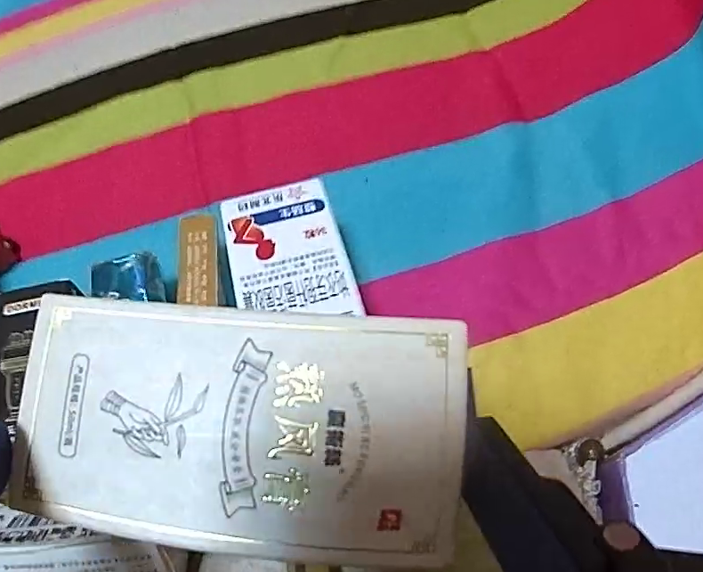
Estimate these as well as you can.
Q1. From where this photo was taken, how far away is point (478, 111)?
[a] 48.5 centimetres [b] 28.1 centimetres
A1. b

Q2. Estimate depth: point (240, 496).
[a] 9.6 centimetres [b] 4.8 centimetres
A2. a

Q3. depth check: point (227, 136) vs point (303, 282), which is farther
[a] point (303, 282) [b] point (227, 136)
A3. b

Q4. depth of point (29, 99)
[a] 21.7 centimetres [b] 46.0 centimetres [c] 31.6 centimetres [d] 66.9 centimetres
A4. c

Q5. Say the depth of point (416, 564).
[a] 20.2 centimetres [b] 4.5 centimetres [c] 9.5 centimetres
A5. c

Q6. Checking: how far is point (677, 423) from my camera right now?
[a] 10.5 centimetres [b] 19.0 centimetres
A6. b

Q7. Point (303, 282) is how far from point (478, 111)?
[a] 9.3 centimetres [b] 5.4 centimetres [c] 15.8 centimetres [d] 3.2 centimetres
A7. c

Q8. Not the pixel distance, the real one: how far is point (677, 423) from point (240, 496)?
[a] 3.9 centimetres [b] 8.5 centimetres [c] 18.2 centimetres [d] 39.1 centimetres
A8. c

